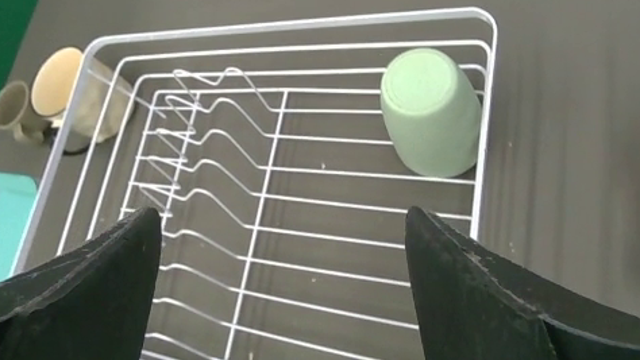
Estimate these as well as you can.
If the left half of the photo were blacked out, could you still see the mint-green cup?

yes

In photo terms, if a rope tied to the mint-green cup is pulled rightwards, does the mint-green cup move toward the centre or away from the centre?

away from the centre

